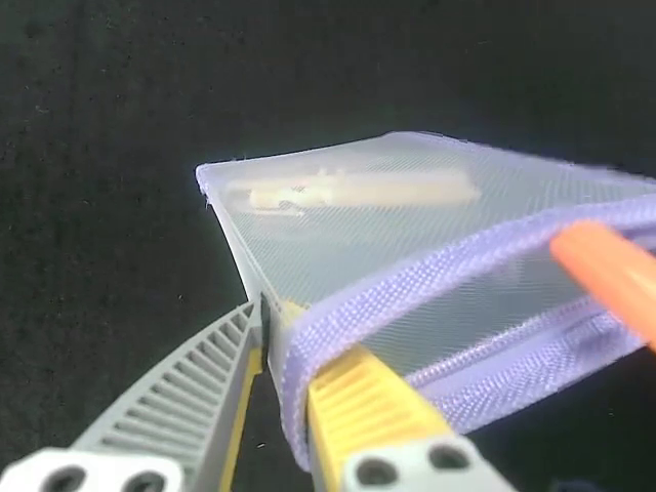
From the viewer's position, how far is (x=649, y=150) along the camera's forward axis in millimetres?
320

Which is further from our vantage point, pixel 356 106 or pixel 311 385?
pixel 356 106

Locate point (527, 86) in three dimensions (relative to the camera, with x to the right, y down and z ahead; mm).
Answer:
(140, -102, 311)

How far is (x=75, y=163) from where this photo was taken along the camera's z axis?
27.5cm

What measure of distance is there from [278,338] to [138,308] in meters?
0.187

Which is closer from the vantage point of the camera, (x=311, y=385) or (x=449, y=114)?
(x=311, y=385)

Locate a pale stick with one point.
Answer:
(349,189)

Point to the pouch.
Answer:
[410,247]

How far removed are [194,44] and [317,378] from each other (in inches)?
9.75

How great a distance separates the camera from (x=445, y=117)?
304mm

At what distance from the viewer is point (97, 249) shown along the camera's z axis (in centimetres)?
27.6

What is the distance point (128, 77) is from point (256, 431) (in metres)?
0.227

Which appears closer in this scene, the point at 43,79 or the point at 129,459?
the point at 129,459

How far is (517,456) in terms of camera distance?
309 mm

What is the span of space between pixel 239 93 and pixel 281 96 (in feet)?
0.085

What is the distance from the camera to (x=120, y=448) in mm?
79

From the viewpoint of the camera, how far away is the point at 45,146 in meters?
0.274

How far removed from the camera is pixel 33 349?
27.0 cm

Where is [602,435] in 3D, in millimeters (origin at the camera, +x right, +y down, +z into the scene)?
(194, 133, 317)
